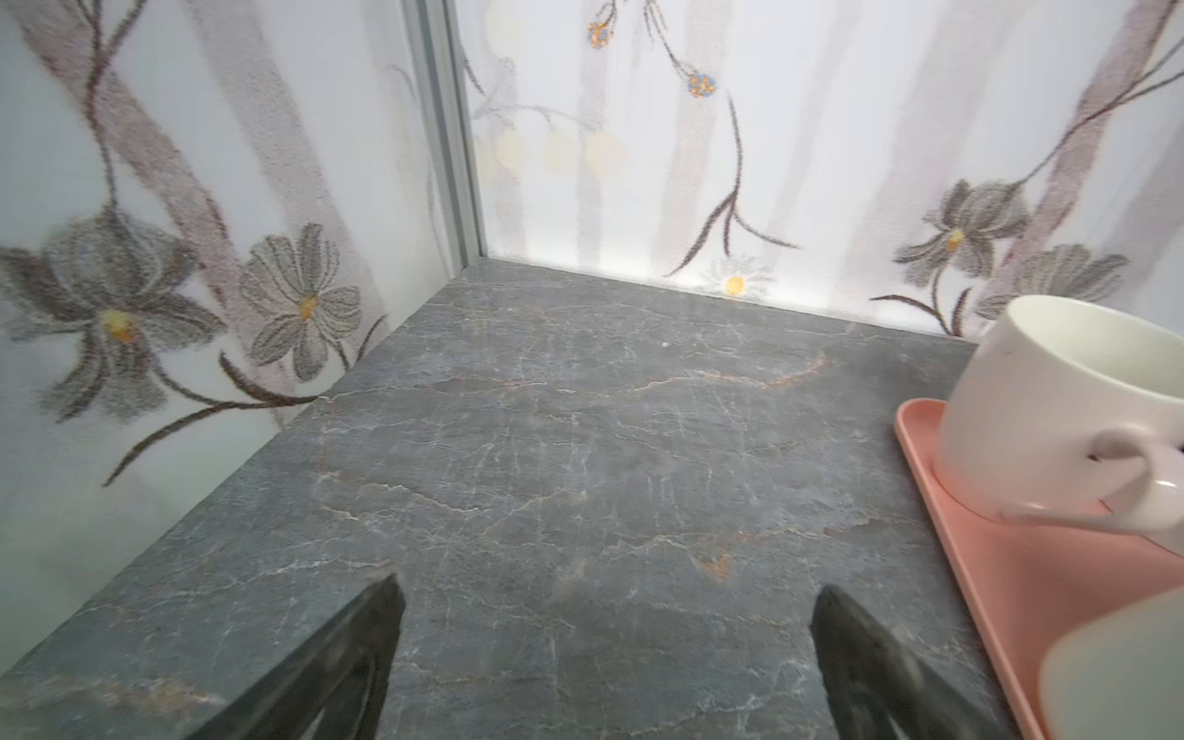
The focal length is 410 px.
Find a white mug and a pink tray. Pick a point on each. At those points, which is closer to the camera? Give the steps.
White mug: at (1062, 422), depth ≈ 18.5 cm
Pink tray: at (1042, 579), depth ≈ 21.1 cm
Comparison: 18.5 < 21.1
Closer: white mug
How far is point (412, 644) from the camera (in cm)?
18.2
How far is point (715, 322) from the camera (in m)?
0.387
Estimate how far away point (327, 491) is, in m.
0.237
